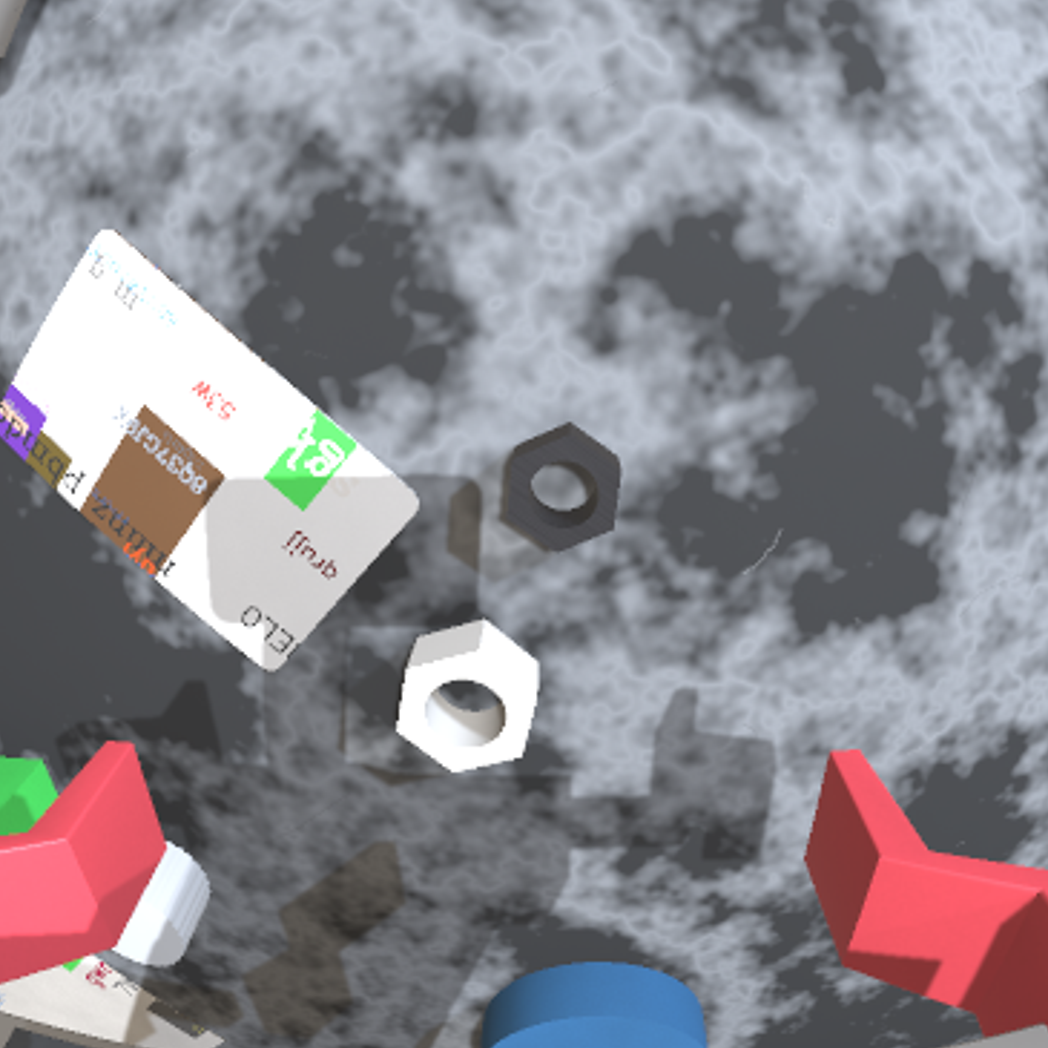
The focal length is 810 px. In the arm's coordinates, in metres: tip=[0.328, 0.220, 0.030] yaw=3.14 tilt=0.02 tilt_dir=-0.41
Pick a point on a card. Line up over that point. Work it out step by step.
Card: pixel (196, 455)
Going straight down, the gripper lands at: (502, 613)
Gap right in the image ≈ -0.061 m
Gap up in the image ≈ 0.034 m
Image right, in the arm's axes = (cos(yaw), sin(yaw)) = (cos(3.14), sin(3.14)) = (-1.000, 0.002)
Image up, in the arm's axes = (-sin(yaw), cos(yaw)) = (-0.002, -1.000)
Move = gap right × image right + gap up × image up = -0.061 × (-1.000, 0.002) + 0.034 × (-0.002, -1.000) = (0.061, -0.034) m
New position = tip + move = (0.328, 0.220) + (0.061, -0.034) = (0.389, 0.186) m
Length of the move = √(0.061² + (-0.034)²) = 0.070 m
Lined up to begin with (within 0.02 m)? 0.070 ≥ 0.02, so no
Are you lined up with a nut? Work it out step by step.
Nut: pixel (455, 724)
Going straight down, the gripper lands at: (502, 613)
Gap right in the image ≈ -0.010 m
Gap up in the image ≈ -0.023 m
Image right, in the arm's axes = (cos(yaw), sin(yaw)) = (cos(3.14), sin(3.14)) = (-1.000, 0.002)
Image up, in the arm's axes = (-sin(yaw), cos(yaw)) = (-0.002, -1.000)
Move = gap right × image right + gap up × image up = -0.010 × (-1.000, 0.002) + (-0.023) × (-0.002, -1.000) = (0.010, 0.023) m
New position = tip + move = (0.328, 0.220) + (0.010, 0.023) = (0.338, 0.243) m
Length of the move = √(0.010² + 0.023²) = 0.025 m
Lined up (within 0.02 m)? 0.025 ≥ 0.02, so no
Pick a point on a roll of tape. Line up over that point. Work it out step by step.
Roll of tape: pixel (592, 1020)
Going straight down, the gripper lands at: (502, 613)
Gap right in the image ≈ 0.020 m
Gap up in the image ≈ -0.110 m
Image right, in the arm's axes = (cos(yaw), sin(yaw)) = (cos(3.14), sin(3.14)) = (-1.000, 0.002)
Image up, in the arm's axes = (-sin(yaw), cos(yaw)) = (-0.002, -1.000)
Move = gap right × image right + gap up × image up = 0.020 × (-1.000, 0.002) + (-0.110) × (-0.002, -1.000) = (-0.020, 0.110) m
New position = tip + move = (0.328, 0.220) + (-0.020, 0.110) = (0.308, 0.330) m
Length of the move = √((-0.020)² + 0.110²) = 0.112 m
Lined up to begin with (within 0.02 m)? 0.112 ≥ 0.02, so no
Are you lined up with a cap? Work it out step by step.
Cap: pixel (167, 911)
Going straight down, the gripper lands at: (502, 613)
Gap right in the image ≈ -0.087 m
Gap up in the image ≈ -0.076 m
Image right, in the arm's axes = (cos(yaw), sin(yaw)) = (cos(3.14), sin(3.14)) = (-1.000, 0.002)
Image up, in the arm's axes = (-sin(yaw), cos(yaw)) = (-0.002, -1.000)
Move = gap right × image right + gap up × image up = -0.087 × (-1.000, 0.002) + (-0.076) × (-0.002, -1.000) = (0.087, 0.076) m
New position = tip + move = (0.328, 0.220) + (0.087, 0.076) = (0.415, 0.296) m
Length of the move = √(0.087² + 0.076²) = 0.116 m
Lined up (within 0.02 m)? 0.116 ≥ 0.02, so no
